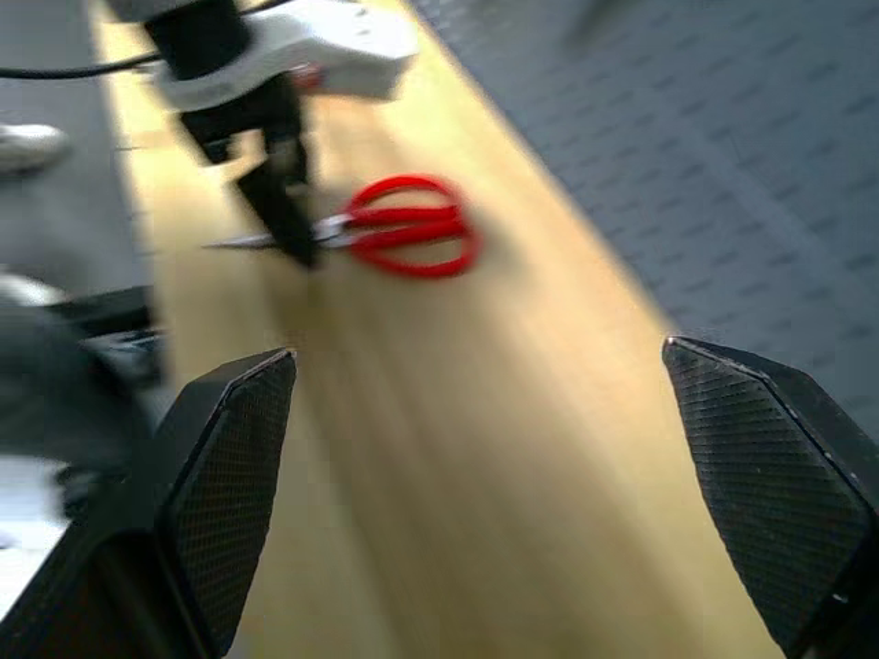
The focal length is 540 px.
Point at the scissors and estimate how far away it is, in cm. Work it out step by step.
Location: (429, 223)
Endpoints: (351, 201), (479, 251)
Apparent size = sqrt((479 - 351)^2 + (251 - 201)^2) = 137 px
Physical size: about 9.3 cm
Distance = focal length * physical size / apparent size = 540 * 9.3 / 137 = 36.7 cm
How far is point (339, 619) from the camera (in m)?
0.22
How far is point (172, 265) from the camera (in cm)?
31.3
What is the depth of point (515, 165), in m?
0.42
